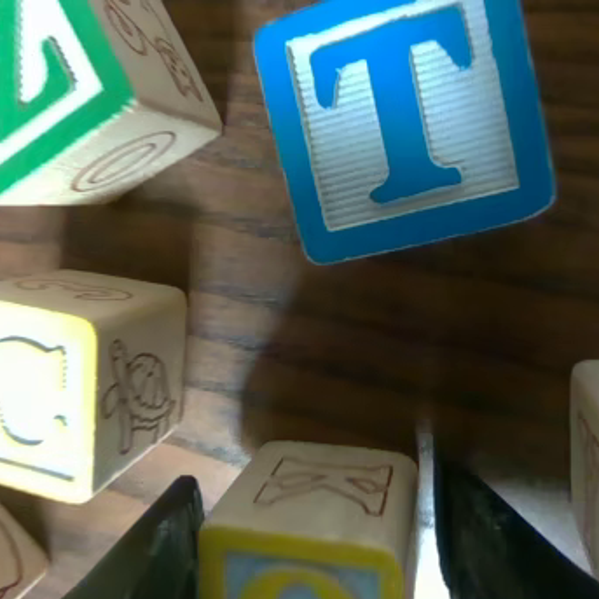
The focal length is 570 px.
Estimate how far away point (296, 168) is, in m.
0.070
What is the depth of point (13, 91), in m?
0.078
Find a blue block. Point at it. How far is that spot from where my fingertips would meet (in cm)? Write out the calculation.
Where the fingertips would meet: at (304, 520), depth ~ 9.5 cm
Blue block: at (399, 79), depth ~ 6.5 cm
Ahead = object depth - fingertip depth = 6.5 - 9.5 = -3.0 cm
Right of the fingertips ~ 1.1 cm
Down from the fingertips ~ -6.2 cm
Straight-line distance = sqrt(ahead**2 + right**2 + down**2) = sqrt((-3.0)**2 + 1.1**2 + (-6.2)**2) = 7.0 cm
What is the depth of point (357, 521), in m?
0.077
